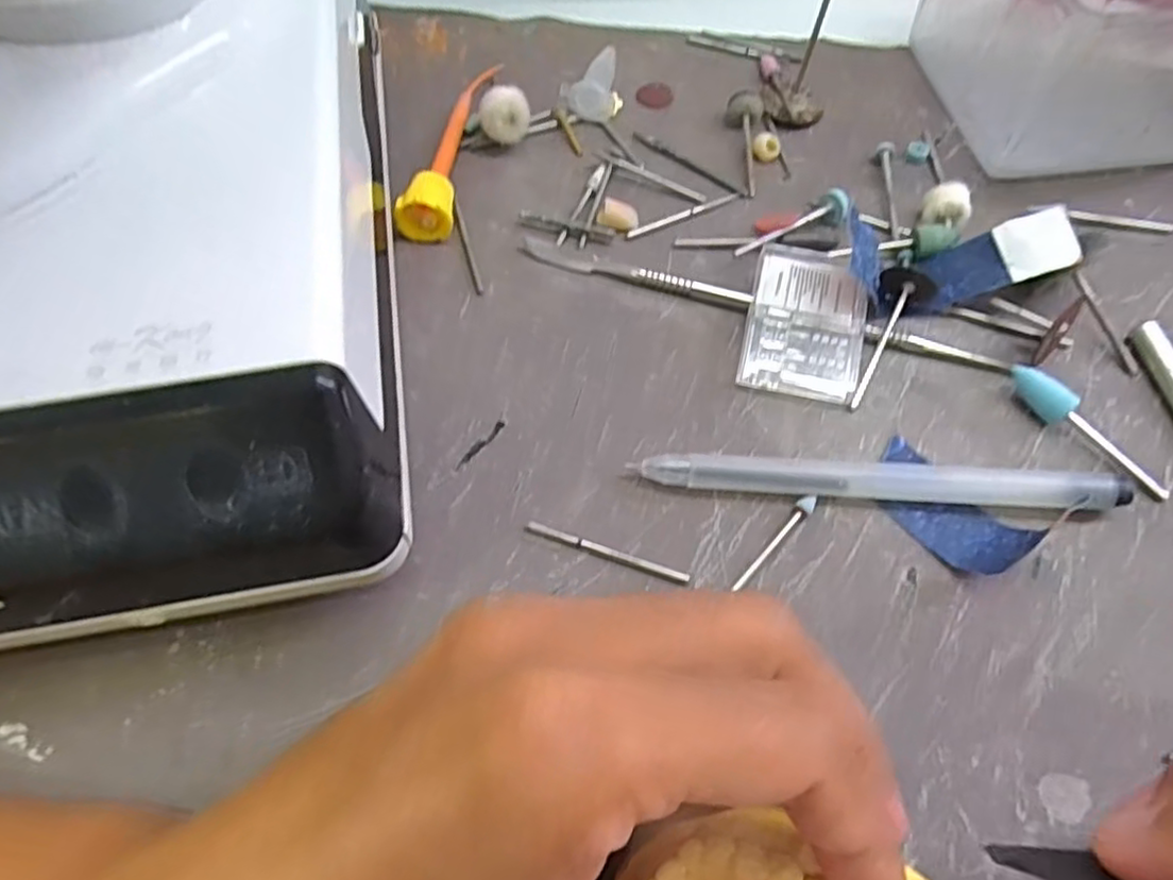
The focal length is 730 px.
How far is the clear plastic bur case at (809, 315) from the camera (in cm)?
21.7
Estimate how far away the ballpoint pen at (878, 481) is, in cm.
19.4
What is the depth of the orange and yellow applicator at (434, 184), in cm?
25.1
